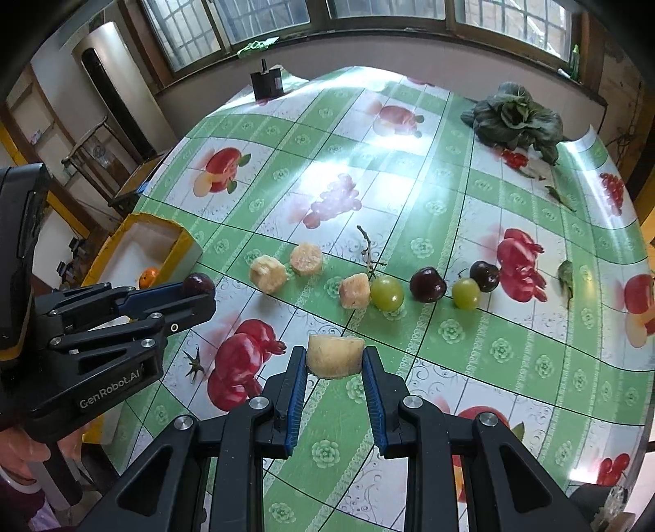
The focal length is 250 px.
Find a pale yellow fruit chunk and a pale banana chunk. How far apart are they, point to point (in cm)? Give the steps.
Pale yellow fruit chunk: at (333, 357), depth ≈ 11.0 cm
Pale banana chunk: at (306, 259), depth ≈ 22.4 cm
Offset in the image plane ≈ 6.2 cm
Depth offset = 22.4 - 11.0 = 11.4 cm
Total distance = √(offset in the image plane² + depth offset²) = √(6.2² + 11.4²) = 13.0 cm
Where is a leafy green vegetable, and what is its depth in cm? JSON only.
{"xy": [510, 119], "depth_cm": 23.5}
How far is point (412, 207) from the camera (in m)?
0.247
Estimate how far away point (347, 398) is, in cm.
17.7
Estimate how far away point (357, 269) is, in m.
0.224
